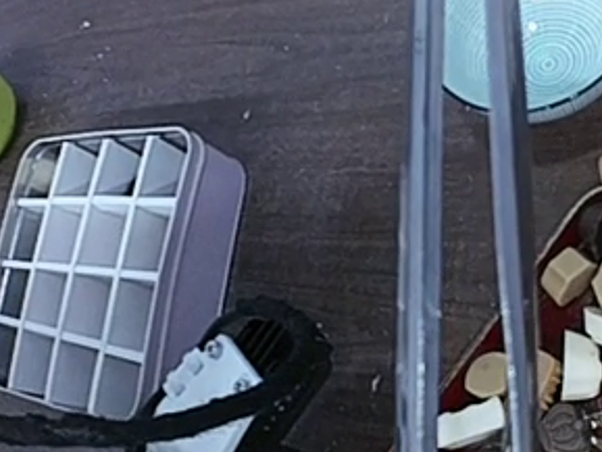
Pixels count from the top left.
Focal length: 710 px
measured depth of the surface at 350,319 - 39.0 cm.
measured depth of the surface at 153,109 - 53.6 cm.
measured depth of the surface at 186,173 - 41.3 cm.
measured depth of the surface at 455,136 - 38.8 cm.
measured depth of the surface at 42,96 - 63.4 cm.
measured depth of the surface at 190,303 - 41.9 cm.
